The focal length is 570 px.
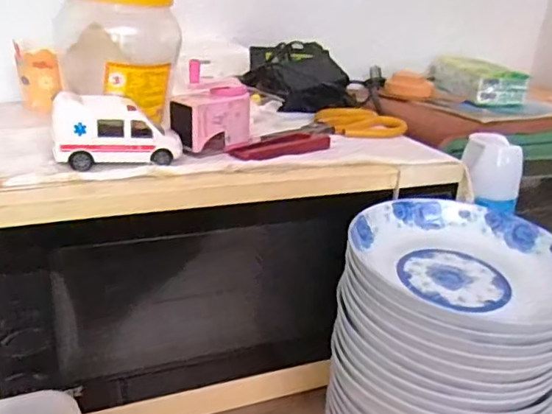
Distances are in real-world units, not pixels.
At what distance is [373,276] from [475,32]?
29.69 inches

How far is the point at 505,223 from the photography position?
0.533m

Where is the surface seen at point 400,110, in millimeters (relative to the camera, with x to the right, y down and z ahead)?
(167, -129, 761)

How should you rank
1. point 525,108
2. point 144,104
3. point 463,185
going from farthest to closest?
point 525,108 → point 463,185 → point 144,104

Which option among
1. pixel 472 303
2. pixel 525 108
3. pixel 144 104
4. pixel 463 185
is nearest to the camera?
pixel 472 303

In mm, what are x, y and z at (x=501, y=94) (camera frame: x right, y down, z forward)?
(309, -154, 778)

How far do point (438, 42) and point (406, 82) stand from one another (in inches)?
13.88

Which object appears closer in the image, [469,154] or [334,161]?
[334,161]

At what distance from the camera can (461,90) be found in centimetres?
81.5

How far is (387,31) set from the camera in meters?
1.133

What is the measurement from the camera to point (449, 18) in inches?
42.25

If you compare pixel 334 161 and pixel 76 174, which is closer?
pixel 76 174

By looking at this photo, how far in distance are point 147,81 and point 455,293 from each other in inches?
12.51

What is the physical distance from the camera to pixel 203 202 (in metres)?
0.481

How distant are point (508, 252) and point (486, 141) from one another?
129 millimetres

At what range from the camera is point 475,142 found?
0.588 meters

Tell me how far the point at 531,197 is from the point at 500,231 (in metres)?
0.406

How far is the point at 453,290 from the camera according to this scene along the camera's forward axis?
1.494 feet

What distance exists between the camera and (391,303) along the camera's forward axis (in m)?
0.458

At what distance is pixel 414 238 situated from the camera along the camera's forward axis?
21.38 inches

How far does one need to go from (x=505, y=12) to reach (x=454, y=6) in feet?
0.310

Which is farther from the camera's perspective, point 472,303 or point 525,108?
point 525,108

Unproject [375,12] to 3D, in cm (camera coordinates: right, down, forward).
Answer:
(19.8, -38.7, 113.0)
